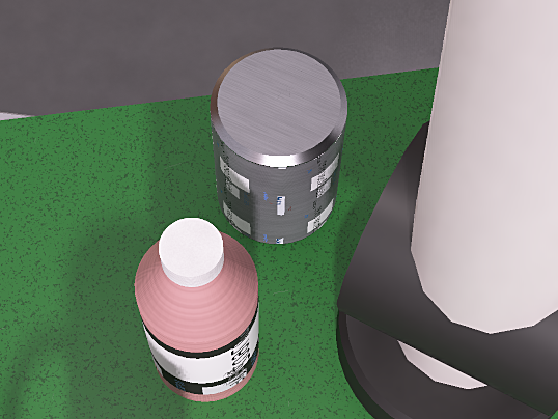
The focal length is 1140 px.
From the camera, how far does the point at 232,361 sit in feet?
1.979

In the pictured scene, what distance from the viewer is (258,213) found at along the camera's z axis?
0.656 m

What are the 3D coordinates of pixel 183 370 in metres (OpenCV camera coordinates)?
(-0.051, 0.086, 0.604)

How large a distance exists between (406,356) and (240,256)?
0.408 feet

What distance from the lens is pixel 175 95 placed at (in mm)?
1509

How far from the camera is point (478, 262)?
42.6 centimetres

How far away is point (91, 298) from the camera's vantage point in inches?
26.79

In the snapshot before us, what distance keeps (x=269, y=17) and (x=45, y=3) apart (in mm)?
307

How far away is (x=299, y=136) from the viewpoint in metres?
0.604

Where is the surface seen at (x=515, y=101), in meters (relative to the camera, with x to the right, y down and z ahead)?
(0.060, -0.027, 0.289)

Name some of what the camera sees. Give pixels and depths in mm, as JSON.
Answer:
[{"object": "can", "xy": [278, 143], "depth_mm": 602}, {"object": "bottle", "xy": [199, 310], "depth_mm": 547}]

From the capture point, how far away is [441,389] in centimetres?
62.3

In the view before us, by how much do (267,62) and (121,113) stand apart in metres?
0.148

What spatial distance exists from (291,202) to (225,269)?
0.344ft

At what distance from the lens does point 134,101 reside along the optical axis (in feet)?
4.936
